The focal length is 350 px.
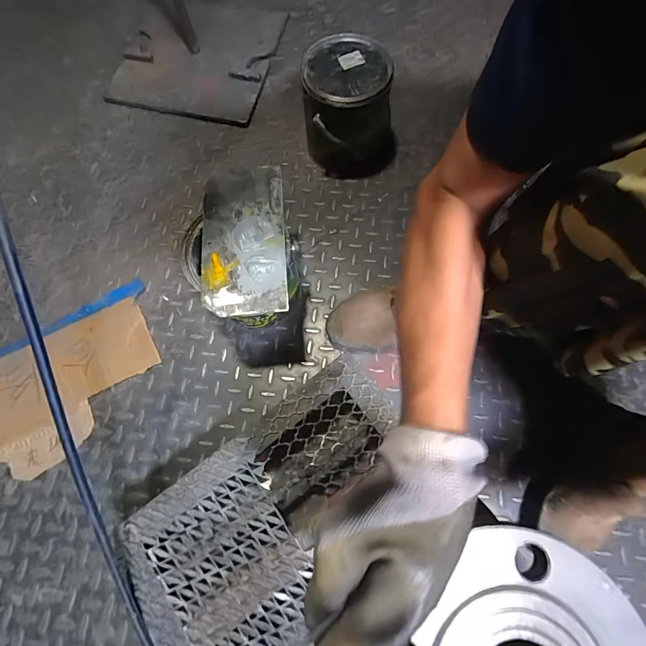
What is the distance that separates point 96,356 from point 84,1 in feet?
2.81

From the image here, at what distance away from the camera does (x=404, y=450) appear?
20.6 centimetres

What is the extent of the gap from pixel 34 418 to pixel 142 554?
328 millimetres

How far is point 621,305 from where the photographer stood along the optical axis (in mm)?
205

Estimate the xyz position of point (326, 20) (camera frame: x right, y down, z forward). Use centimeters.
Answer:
(1.0, -75.4, 87.3)

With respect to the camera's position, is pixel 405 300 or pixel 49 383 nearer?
pixel 405 300

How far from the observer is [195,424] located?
591 millimetres

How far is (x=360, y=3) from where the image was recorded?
0.85 m

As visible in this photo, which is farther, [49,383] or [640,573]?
[640,573]

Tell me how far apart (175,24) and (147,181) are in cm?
40.3

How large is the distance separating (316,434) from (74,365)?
45.8cm

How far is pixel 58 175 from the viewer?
748mm

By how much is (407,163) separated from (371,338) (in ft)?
1.32

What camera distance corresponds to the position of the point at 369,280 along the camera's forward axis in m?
0.66

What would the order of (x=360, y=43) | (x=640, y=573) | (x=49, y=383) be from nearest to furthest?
(x=49, y=383)
(x=640, y=573)
(x=360, y=43)

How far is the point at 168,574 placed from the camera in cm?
44.2

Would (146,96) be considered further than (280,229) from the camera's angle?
Yes

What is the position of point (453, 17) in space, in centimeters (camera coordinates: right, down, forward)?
(31.6, -74.0, 84.8)

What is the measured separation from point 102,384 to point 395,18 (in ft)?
3.38

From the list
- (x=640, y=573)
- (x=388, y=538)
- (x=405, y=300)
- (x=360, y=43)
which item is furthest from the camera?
(x=360, y=43)

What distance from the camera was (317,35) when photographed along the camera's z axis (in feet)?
2.82

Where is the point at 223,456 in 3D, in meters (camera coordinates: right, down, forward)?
(-0.136, 0.182, 0.478)

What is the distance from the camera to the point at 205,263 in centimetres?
49.9
